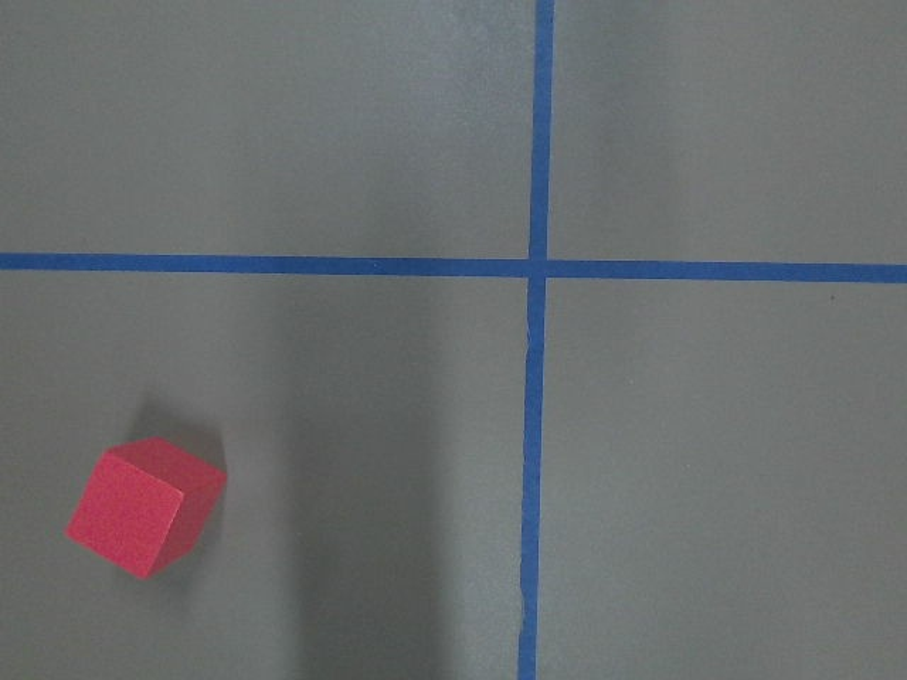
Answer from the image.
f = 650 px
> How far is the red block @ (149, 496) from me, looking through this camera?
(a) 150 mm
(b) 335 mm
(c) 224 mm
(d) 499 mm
(b) 335 mm
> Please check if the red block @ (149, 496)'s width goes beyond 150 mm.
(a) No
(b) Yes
(a) No
